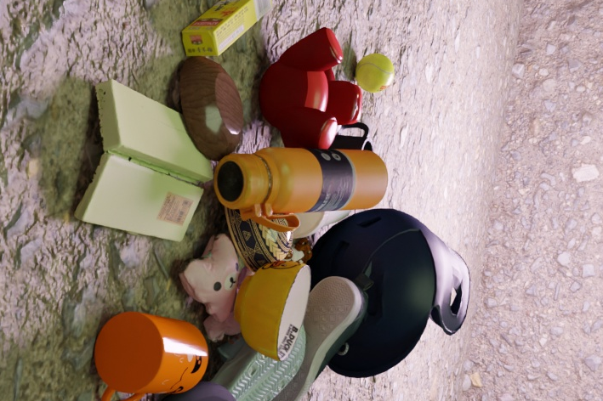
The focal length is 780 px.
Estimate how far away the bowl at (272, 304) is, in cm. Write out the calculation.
Edge pixels: (280, 262), (280, 360)
Physical span across the line of sight ≈ 11.5 cm
Apparent span = 360 - 262 = 98 px
Depth = focal length · physical span / apparent span = 780 · 11.5 / 98 = 91.5 cm
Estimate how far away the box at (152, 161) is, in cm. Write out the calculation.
Edge pixels: (156, 101), (132, 233)
Physical span across the line of sight ≈ 13.4 cm
Apparent span = √((156 - 132)² + (233 - 101)²) = 134 px
Depth = focal length · physical span / apparent span = 780 · 13.4 / 134 = 78.0 cm
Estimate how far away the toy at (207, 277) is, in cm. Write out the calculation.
Edge pixels: (232, 243), (186, 293)
Physical span across the line of sight ≈ 7.9 cm
Apparent span = √((232 - 186)² + (293 - 243)²) = 68 px
Depth = focal length · physical span / apparent span = 780 · 7.9 / 68 = 90.6 cm
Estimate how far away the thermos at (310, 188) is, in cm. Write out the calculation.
Edge pixels: (213, 186), (387, 186)
Physical span across the line of sight ≈ 20.3 cm
Apparent span = 387 - 213 = 174 px
Depth = focal length · physical span / apparent span = 780 · 20.3 / 174 = 91.0 cm
